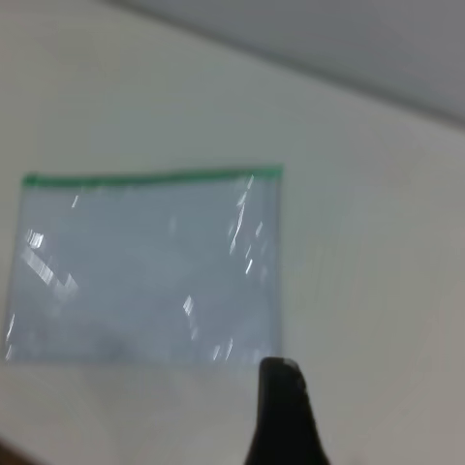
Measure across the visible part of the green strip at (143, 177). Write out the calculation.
True size ≈ 32.7 cm
Endpoints: (22, 181), (281, 173)
Apparent size = √((281 − 22)² + (181 − 173)²) = 259 px
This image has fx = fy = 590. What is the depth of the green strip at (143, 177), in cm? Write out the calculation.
Distance from the camera = focal length × true size ÷ apparent size = 590 × 32.7 ÷ 259 = 74.5 cm
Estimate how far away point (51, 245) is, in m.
0.719
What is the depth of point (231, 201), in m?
0.707
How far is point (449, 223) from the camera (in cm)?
66.0
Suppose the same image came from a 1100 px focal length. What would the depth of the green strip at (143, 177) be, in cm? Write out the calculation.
Distance from the camera = focal length × true size ÷ apparent size = 1100 × 32.7 ÷ 259 = 138.9 cm
